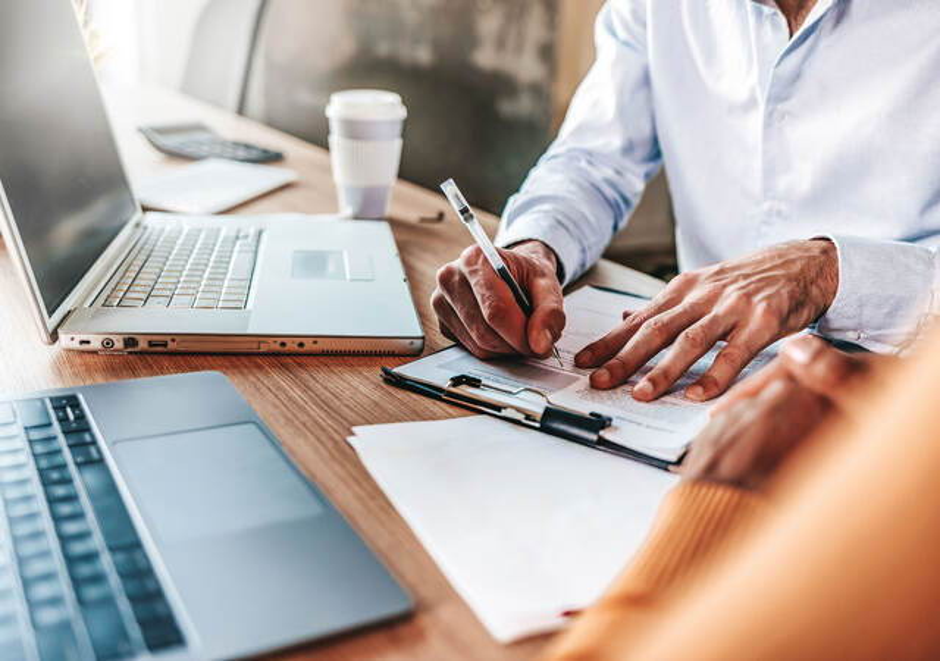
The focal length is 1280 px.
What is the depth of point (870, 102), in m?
0.988
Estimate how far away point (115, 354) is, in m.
0.815
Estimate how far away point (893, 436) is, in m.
0.504
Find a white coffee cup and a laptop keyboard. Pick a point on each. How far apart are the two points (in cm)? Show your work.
White coffee cup: at (364, 149), depth ≈ 110.5 cm
Laptop keyboard: at (188, 269), depth ≈ 90.9 cm
Gap in the image plane ≈ 15.7 cm
Depth gap = 110.5 − 90.9 = 19.6 cm
Total distance = √(gap in the image plane² + depth gap²) = √(15.7² + 19.6²) = 25.1 cm
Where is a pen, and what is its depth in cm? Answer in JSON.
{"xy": [488, 248], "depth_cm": 85.4}
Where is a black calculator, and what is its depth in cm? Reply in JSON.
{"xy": [204, 144], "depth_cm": 136.9}
